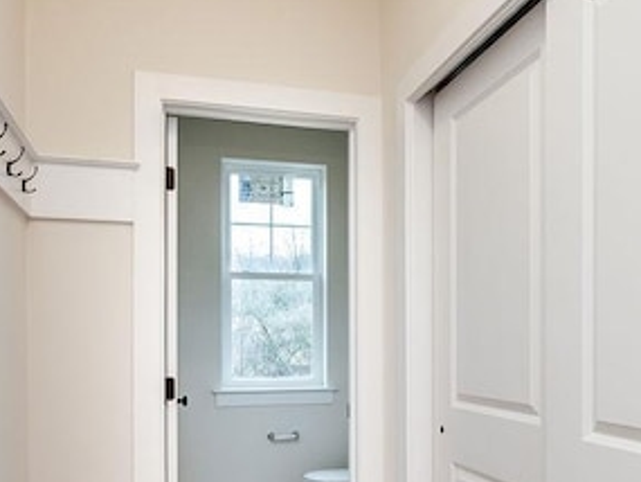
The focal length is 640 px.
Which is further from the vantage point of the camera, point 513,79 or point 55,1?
point 55,1

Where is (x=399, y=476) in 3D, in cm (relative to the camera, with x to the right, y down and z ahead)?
(26, 77, 197)

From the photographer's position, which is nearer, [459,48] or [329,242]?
[459,48]

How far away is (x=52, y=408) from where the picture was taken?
6.46 ft

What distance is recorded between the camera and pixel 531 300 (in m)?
1.47

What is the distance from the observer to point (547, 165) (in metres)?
1.39

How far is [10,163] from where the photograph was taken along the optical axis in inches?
65.7

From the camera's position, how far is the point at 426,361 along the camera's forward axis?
1.97m

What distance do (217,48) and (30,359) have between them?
1189mm

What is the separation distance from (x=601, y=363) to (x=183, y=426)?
2.89 m

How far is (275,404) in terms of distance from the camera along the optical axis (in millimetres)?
3732

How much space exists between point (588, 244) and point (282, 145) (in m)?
2.85

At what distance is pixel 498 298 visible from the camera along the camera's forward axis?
1612 millimetres

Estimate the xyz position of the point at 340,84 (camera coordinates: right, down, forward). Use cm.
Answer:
(8, -53, 238)

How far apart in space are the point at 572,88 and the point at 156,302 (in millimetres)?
1389

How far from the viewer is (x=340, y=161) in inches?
158

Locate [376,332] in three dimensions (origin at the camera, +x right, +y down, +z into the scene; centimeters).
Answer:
(20, 33, 224)

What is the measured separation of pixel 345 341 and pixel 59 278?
6.90ft

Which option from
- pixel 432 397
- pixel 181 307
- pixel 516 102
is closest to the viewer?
pixel 516 102

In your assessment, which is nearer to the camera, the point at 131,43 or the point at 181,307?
the point at 131,43

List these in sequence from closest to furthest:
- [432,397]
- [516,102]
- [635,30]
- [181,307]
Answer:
1. [635,30]
2. [516,102]
3. [432,397]
4. [181,307]

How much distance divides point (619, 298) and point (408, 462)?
1025 millimetres

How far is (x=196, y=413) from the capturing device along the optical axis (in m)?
3.63
